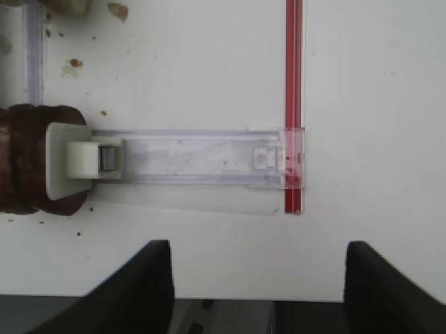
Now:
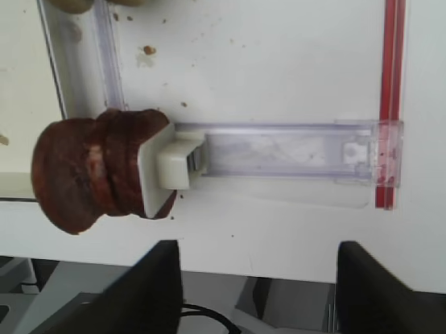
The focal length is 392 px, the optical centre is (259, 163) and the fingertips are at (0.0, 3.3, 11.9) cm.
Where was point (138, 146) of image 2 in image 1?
[48, 125]
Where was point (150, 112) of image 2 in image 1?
[66, 107]
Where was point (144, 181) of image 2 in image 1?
[50, 164]
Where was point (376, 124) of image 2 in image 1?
[282, 129]
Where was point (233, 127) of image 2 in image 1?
[150, 133]
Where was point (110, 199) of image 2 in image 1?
[10, 182]
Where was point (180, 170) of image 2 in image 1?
[90, 157]
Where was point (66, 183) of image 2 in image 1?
out of view
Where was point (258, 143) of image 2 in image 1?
[175, 150]
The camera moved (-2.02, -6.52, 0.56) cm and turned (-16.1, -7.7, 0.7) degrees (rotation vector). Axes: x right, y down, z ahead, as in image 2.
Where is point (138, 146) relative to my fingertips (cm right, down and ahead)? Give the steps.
Match in image 1: (48, 125)
Lens distortion: small
With the camera's turn undone = (48, 125) rotated by (16.1, 7.7, -0.7) degrees = (99, 16)
Shift in y = 16 - 146 = -130 px
Pixels from centre = 16 - 163 = -147 px
Depth = (focal length × move down - pixels from centre × move ahead) / shift = (392 × (-6.52) - (-147) × 0.56) / (-130) = (-2555.84 - (-82.32)) / (-130) = -2473.52 / (-130) = 19.0 cm
Right of the camera = (x - centre x) × depth / focal length = (138 - 259) × 19.0 / 392 = -5.9 cm
Down from the camera = (y - centre y) × depth / focal length = (146 - 163) × 19.0 / 392 = -0.8 cm
Offset = (right, down, depth) - fingertips = (-5.9, -0.8, 19.0) - (0.0, 3.3, 11.9) = (-5.9, -4.1, 7.1) cm
Between the fingers? no
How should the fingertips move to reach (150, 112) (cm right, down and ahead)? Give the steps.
Match in image 1: (66, 107)
Lens distortion: small
With the camera's turn undone = (66, 107) rotated by (16.1, 7.7, -0.7) degrees = (114, -4)
Shift in y = -4 - 112 = -116 px
Pixels from centre = -4 - 163 = -167 px
Depth = (focal length × move down - pixels from centre × move ahead) / shift = (392 × (-6.52) - (-167) × 0.56) / (-116) = (-2555.84 - (-93.52)) / (-116) = -2462.32 / (-116) = 21.2 cm
Right of the camera = (x - centre x) × depth / focal length = (150 - 259) × 21.2 / 392 = -5.9 cm
Down from the camera = (y - centre y) × depth / focal length = (112 - 163) × 21.2 / 392 = -2.8 cm
Offset = (right, down, depth) - fingertips = (-5.9, -2.8, 21.2) - (0.0, 3.3, 11.9) = (-5.9, -6.1, 9.3) cm
Between the fingers? no
